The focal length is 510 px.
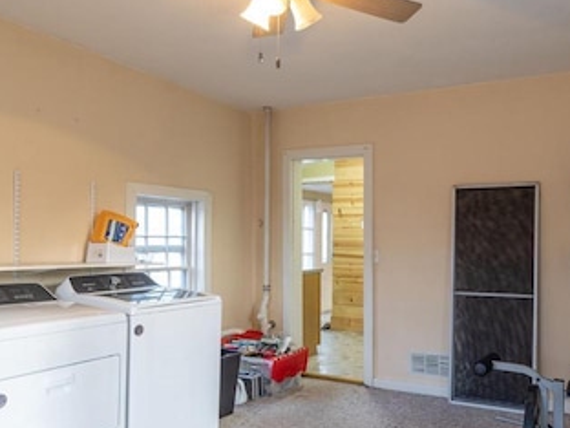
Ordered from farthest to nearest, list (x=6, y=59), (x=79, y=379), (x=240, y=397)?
1. (x=240, y=397)
2. (x=6, y=59)
3. (x=79, y=379)

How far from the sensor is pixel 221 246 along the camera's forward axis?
476 centimetres

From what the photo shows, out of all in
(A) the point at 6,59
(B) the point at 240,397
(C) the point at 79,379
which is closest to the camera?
(C) the point at 79,379

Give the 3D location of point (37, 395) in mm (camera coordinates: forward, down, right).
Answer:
(2436, 811, -1067)

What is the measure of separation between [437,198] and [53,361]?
2908 mm

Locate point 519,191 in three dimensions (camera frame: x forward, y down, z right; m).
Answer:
(3.70, -0.17, 1.80)

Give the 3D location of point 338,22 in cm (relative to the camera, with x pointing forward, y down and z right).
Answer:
(301, -110, 33)

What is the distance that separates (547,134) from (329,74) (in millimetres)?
1694

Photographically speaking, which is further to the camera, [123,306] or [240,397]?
[240,397]

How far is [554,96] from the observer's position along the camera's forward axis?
3.61 meters

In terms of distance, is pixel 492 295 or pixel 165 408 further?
pixel 492 295

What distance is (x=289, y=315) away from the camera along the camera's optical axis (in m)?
4.88

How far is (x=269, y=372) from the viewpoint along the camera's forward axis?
4.10 m

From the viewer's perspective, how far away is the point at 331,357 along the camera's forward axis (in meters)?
5.63

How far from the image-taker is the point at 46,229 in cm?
345

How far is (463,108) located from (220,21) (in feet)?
6.65

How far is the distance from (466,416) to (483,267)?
43.6 inches

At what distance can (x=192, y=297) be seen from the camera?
10.7 ft

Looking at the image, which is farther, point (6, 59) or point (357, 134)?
point (357, 134)

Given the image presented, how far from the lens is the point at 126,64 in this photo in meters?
3.96

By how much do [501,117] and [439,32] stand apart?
3.82 ft

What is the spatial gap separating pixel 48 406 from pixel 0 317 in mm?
460

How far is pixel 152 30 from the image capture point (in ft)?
10.8
